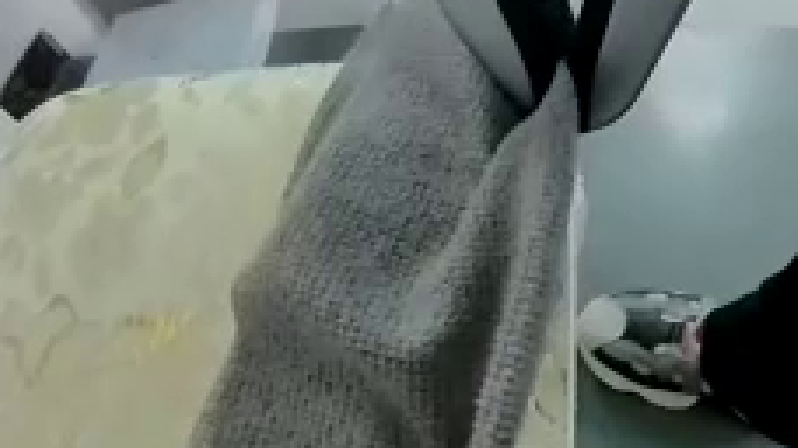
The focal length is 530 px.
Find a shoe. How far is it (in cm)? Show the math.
Position in the image: (631, 337)
Edge pixels: (639, 392), (643, 291)
Apparent size = √((643 − 639)² + (392 − 291)²) = 101 px
Actual size ≈ 10.3 cm
Distance = focal length × actual size / apparent size = 530 × 10.3 / 101 = 54.0 cm
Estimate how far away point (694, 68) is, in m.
0.728
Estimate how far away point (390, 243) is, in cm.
13.6
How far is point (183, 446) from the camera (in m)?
0.121
